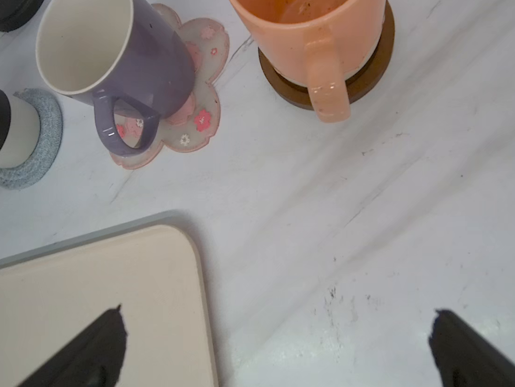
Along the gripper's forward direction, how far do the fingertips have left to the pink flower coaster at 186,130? about 20.0 centimetres
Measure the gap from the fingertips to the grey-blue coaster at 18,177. about 35.6 centimetres
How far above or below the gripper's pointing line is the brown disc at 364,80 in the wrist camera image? up by 2.6 centimetres
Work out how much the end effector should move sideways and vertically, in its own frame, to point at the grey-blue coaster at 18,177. left by 26.5 centimetres, down by 8.3 centimetres
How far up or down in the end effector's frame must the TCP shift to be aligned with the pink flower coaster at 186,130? down by 2.4 centimetres
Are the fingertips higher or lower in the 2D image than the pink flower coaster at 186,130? lower
